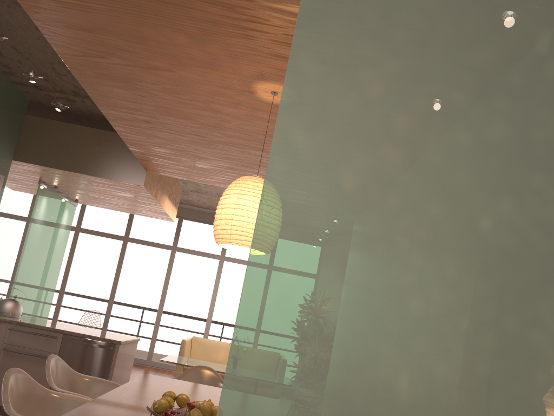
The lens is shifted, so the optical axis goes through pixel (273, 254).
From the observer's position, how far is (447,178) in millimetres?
194

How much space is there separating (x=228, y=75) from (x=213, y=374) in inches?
101

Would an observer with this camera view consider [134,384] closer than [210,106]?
Yes

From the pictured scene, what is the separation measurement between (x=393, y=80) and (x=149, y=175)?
5.82 metres

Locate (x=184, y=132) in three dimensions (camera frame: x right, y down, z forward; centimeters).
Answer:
(-76, -104, 407)

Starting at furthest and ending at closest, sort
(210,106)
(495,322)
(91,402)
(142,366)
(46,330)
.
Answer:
1. (142,366)
2. (46,330)
3. (210,106)
4. (91,402)
5. (495,322)

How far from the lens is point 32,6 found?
2.61m

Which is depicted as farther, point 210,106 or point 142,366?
point 142,366

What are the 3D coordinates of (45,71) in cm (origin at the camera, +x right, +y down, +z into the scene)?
(-232, -186, 486)

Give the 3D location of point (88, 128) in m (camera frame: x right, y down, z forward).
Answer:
(-2.19, -1.49, 5.67)

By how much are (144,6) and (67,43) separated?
0.81m

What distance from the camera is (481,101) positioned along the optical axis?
199mm

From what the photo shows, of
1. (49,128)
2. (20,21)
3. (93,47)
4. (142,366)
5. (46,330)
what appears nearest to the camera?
(93,47)

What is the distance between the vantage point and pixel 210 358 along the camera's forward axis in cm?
842

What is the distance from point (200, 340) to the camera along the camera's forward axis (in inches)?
335

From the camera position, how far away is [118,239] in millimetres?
9922

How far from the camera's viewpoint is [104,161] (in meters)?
5.62

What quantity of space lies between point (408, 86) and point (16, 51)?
17.5 ft

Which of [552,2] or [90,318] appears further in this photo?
[90,318]

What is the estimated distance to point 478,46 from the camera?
0.66ft

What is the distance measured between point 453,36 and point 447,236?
3.4 inches

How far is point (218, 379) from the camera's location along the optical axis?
4273mm

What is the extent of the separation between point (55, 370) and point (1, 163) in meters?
3.21
